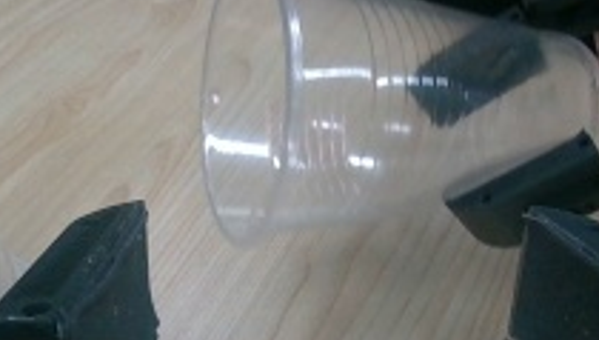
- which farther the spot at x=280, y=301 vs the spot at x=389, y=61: The spot at x=280, y=301
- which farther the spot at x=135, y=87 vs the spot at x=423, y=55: The spot at x=135, y=87
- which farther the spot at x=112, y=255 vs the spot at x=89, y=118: The spot at x=89, y=118
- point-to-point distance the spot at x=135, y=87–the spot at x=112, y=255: 26.9 cm
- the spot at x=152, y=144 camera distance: 30.8 cm
